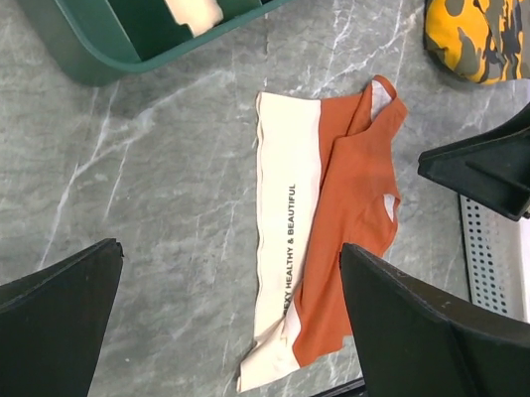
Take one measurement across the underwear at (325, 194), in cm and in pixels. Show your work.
Physical size ~ 26.3 cm
Edge pixels: (315, 359), (332, 98)
Apparent size = sqrt((332 - 315)**2 + (359 - 98)**2) = 262 px
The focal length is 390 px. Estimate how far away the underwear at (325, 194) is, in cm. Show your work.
Depth = focal length * physical size / apparent size = 390 * 26.3 / 262 = 39.1 cm
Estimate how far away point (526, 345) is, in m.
0.053
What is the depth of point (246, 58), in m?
0.342
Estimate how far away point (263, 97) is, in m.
0.351
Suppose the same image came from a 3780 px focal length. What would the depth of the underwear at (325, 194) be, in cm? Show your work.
Depth = focal length * physical size / apparent size = 3780 * 26.3 / 262 = 379.4 cm
